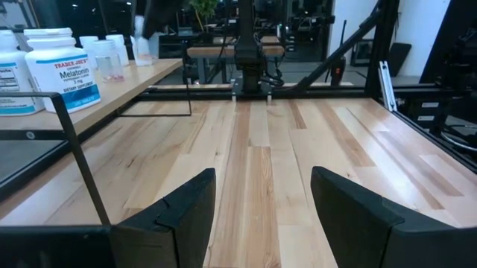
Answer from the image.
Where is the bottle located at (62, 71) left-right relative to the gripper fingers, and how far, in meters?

Looks like 0.196 m to the left.

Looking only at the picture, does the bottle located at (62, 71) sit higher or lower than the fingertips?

In the picture, the bottle located at (62, 71) appears higher than the fingertips.

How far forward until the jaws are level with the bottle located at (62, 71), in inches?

6.2 in or so.

